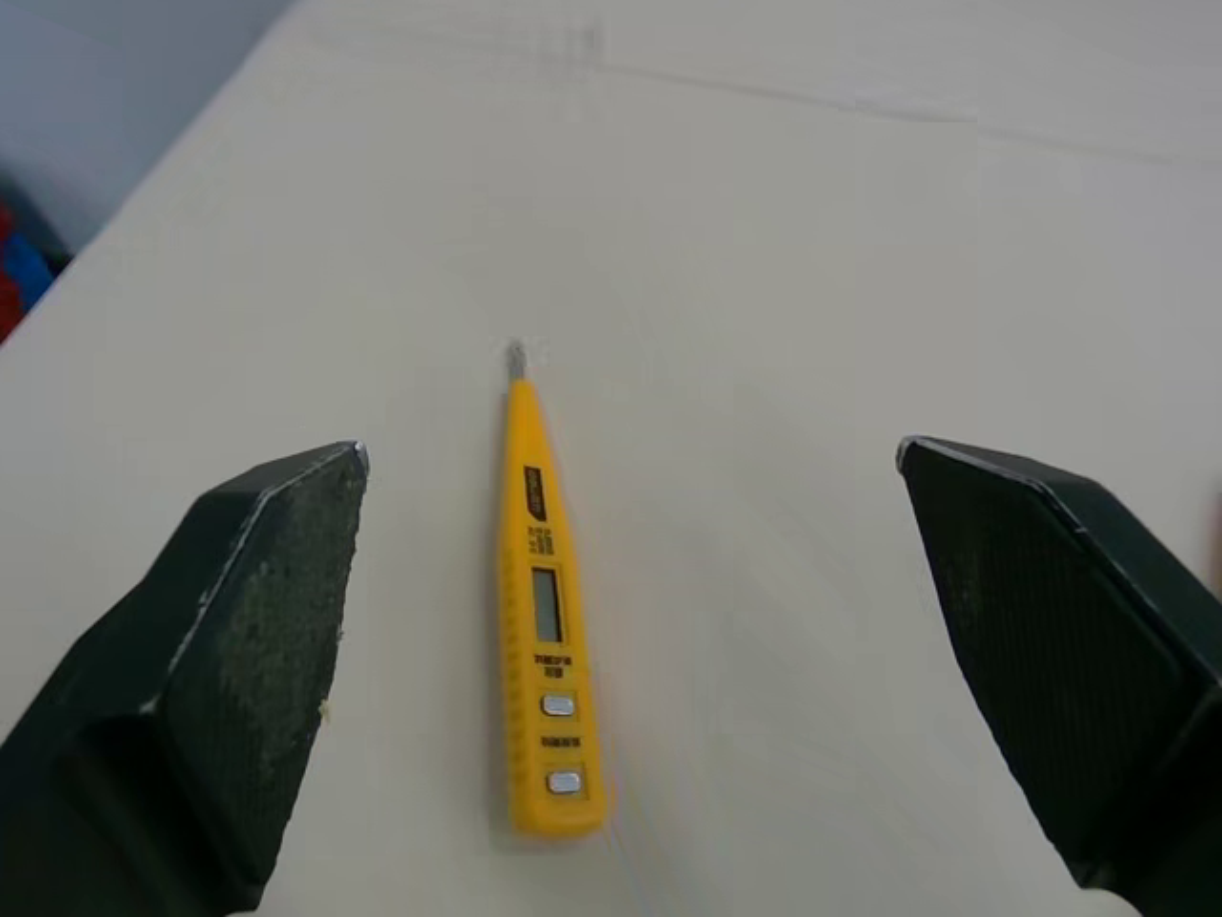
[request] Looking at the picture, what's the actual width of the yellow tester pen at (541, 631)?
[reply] roughly 1.8cm
